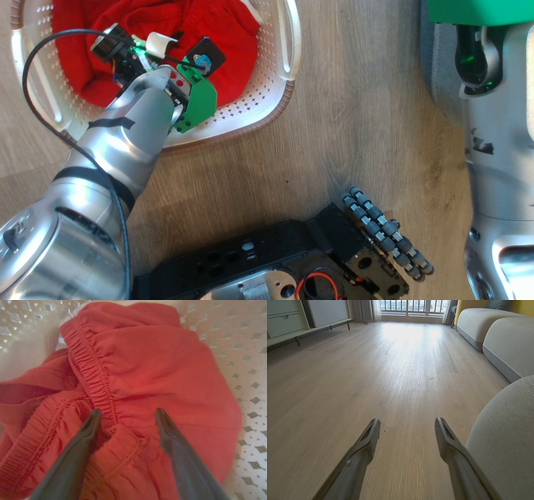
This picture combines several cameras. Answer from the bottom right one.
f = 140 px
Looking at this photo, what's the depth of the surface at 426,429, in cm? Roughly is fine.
56 centimetres.
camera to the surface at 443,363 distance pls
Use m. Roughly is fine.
1.14 metres.
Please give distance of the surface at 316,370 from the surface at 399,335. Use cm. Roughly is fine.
134 centimetres.
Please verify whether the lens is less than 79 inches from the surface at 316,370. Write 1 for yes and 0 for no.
1
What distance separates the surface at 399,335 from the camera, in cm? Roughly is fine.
199 centimetres.
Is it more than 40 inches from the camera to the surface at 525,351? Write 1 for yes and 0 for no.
0
